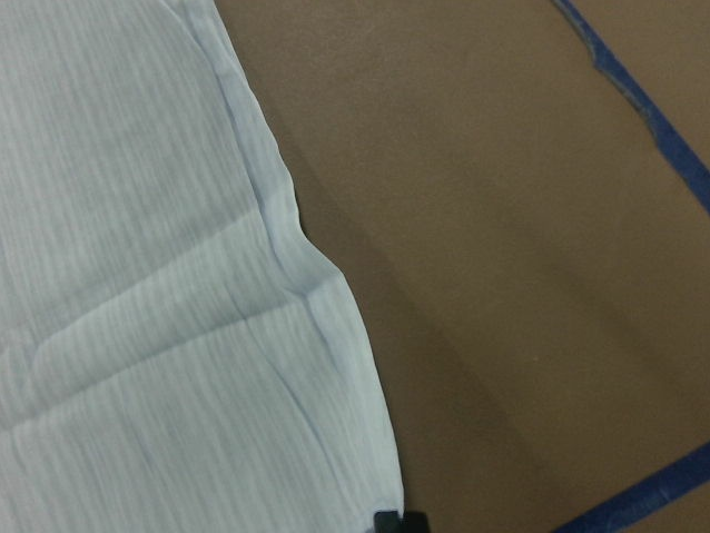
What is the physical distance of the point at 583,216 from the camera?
0.20 m

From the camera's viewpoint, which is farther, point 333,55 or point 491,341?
point 333,55

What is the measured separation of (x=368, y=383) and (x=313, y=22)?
0.16m

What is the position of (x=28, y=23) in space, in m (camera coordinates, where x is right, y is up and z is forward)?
(-0.162, 0.120, 0.253)

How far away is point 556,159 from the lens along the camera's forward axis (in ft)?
0.66

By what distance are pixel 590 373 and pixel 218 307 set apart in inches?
5.59

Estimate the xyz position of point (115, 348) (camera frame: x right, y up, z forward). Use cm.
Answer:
(-9.7, -3.4, 21.0)

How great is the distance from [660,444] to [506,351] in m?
0.06

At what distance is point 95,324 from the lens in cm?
21.3

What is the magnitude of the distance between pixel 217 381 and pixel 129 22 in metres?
0.17

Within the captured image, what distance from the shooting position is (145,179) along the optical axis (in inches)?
8.86

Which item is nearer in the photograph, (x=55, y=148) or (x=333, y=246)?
(x=333, y=246)

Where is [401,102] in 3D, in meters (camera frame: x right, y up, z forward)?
(0.019, 0.069, 0.216)

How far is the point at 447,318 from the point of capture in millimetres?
194

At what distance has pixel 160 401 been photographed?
0.20 meters

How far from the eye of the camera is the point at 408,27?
0.732ft

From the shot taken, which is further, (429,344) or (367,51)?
(367,51)

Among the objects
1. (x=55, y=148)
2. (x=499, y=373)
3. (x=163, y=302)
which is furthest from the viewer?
(x=55, y=148)

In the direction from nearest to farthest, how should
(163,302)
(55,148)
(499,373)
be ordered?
(499,373) → (163,302) → (55,148)

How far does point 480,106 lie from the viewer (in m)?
0.21

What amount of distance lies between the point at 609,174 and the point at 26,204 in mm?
248

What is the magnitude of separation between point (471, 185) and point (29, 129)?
20.4 cm

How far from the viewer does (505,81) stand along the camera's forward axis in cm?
21.1
